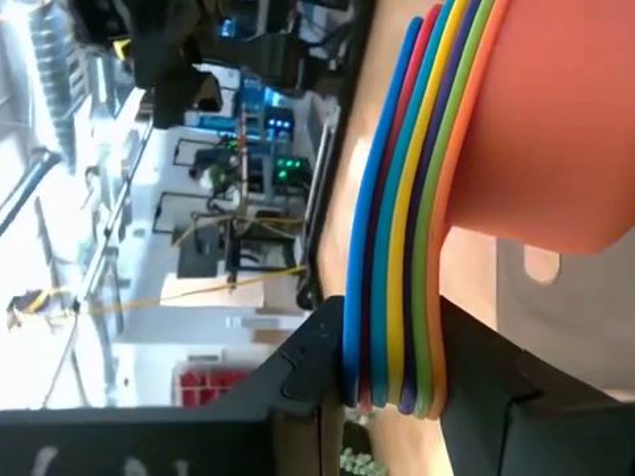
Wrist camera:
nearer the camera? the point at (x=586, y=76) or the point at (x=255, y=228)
Should be the point at (x=586, y=76).
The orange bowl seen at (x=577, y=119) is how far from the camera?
Approximately 8.0cm.
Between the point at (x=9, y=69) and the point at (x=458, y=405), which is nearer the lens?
The point at (x=458, y=405) is closer.
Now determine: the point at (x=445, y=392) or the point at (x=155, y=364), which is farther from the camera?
The point at (x=155, y=364) is further.
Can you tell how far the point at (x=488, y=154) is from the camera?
Depth: 8.4cm.
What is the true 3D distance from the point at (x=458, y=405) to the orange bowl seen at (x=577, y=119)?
It comes to 6.0cm.
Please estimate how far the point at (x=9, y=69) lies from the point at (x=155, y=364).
Around 319.7cm, point to point.
